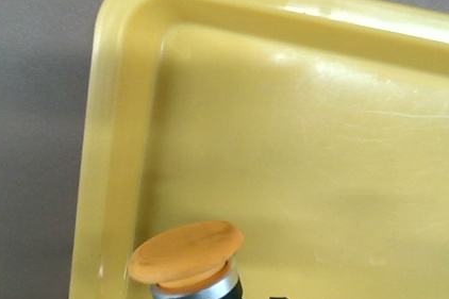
Between the yellow tray at x=391, y=150 and the round cap at x=180, y=259, the one that comes first in depth is the round cap.
